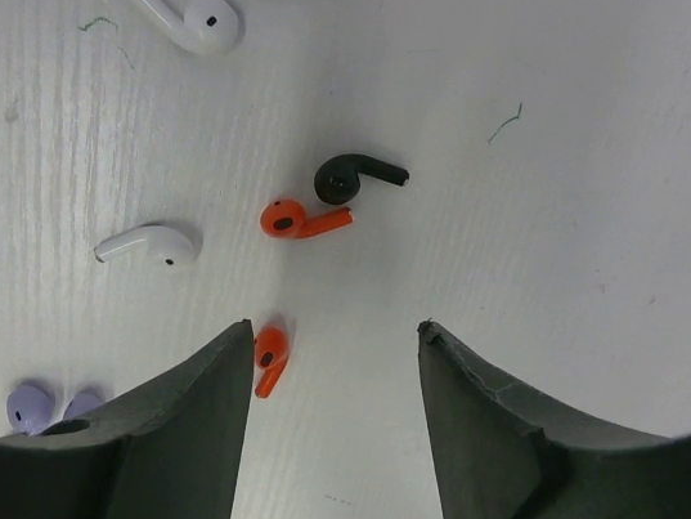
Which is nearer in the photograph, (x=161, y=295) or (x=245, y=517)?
(x=161, y=295)

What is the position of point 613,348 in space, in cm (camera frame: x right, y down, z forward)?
(11.8, 3.9, 22.1)

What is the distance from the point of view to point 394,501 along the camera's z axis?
9.22 inches

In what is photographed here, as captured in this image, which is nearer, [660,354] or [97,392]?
[97,392]

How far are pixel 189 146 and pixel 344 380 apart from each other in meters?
0.109

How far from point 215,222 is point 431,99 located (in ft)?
0.279

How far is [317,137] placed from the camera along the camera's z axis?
170mm

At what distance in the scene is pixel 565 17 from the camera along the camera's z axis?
0.553ft

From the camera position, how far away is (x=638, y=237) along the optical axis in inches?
7.98

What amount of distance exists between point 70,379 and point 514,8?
0.674ft

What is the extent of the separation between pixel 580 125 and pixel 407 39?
0.235 ft

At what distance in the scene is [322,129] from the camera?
170mm

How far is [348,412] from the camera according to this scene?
21.2 centimetres

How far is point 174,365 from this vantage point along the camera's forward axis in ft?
0.630

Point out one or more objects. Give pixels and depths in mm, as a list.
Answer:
- tiny stemmed red earbud (269, 354): 184 mm
- black earbud (355, 177): 167 mm

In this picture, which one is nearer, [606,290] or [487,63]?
[487,63]

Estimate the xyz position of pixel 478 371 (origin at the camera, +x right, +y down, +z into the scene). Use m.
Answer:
(0.027, 0.023, 0.102)

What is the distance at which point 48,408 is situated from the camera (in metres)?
0.185
